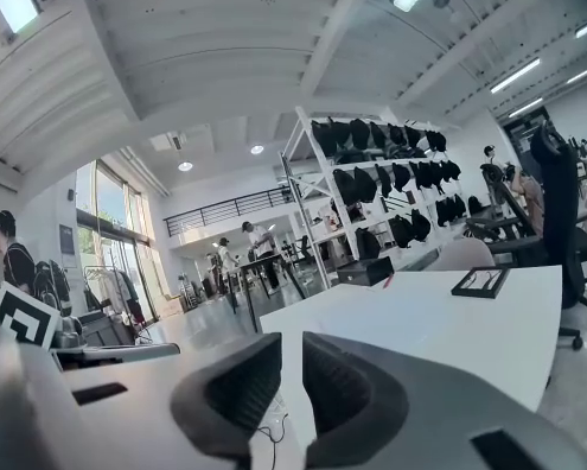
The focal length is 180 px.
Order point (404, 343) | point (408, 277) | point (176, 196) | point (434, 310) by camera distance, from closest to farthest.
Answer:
1. point (404, 343)
2. point (434, 310)
3. point (408, 277)
4. point (176, 196)

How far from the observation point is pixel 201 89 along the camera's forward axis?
1470 millimetres

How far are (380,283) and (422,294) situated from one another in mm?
235

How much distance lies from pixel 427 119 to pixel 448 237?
2878mm

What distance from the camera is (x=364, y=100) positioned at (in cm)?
224.3

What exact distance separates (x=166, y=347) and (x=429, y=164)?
213.0 cm

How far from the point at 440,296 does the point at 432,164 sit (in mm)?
1720

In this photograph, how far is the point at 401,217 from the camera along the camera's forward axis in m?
1.206

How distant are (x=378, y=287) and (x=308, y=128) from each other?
1.133m

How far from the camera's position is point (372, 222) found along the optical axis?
116.1cm

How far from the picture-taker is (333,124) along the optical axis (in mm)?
1166

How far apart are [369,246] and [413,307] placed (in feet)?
2.276

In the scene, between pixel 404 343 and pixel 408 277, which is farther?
pixel 408 277

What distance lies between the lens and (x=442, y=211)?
4.647 feet

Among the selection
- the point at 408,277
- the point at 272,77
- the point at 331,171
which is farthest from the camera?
the point at 272,77

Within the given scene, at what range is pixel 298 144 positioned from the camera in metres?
1.445

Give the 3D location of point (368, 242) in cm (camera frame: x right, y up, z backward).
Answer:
(45.6, -4.4, -104.8)

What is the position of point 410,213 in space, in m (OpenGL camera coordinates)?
(0.934, 0.182, -1.284)

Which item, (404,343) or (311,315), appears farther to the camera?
(311,315)

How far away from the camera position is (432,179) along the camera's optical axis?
1444 mm

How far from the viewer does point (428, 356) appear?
0.211m

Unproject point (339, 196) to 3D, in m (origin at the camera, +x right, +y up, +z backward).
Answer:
(0.297, 0.249, -1.127)

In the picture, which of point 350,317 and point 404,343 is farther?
point 350,317
